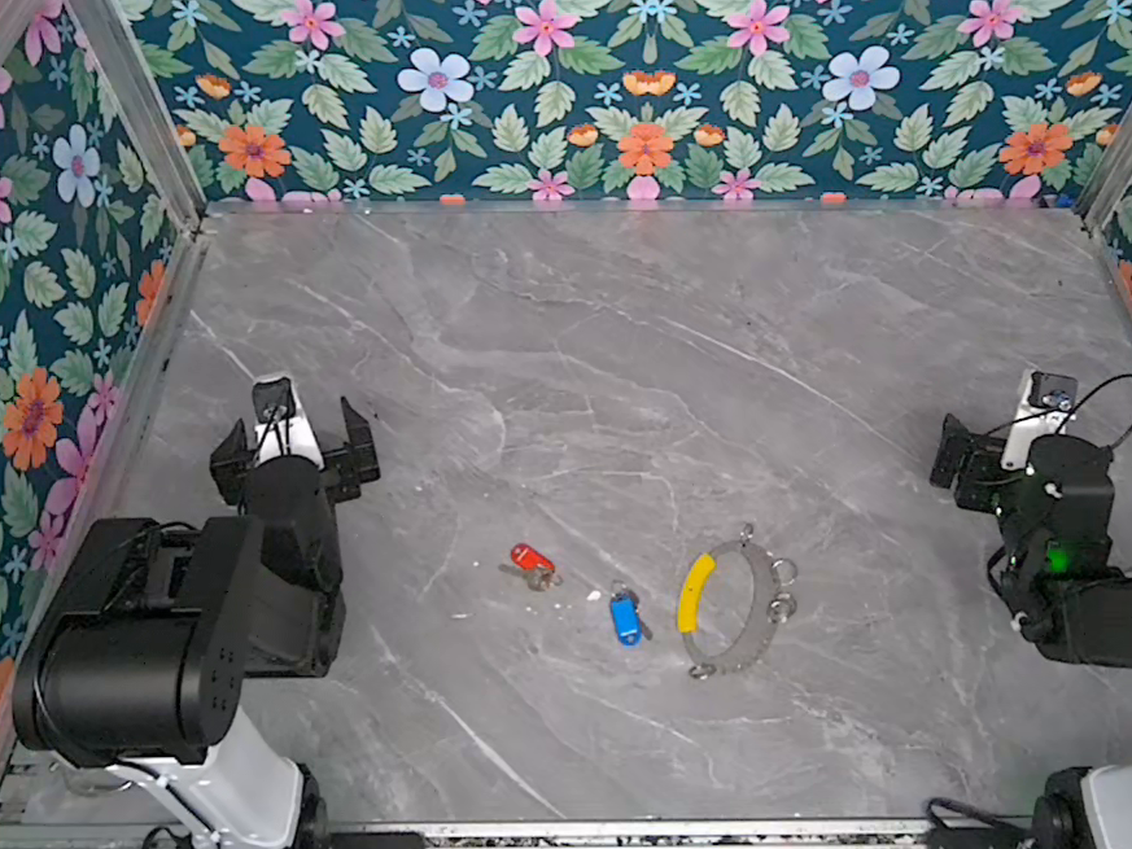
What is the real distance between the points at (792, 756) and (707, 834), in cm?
9.9
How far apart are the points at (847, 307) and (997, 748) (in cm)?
49.3
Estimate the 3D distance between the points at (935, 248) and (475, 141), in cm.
59.4
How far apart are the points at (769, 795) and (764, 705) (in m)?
0.073
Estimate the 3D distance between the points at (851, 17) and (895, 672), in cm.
68.2
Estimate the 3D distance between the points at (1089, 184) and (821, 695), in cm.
77.2
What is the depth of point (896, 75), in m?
1.121
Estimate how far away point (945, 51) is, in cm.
109.6
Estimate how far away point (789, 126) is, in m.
1.176
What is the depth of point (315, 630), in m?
0.715
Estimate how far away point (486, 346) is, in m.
1.098
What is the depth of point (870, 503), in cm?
97.5
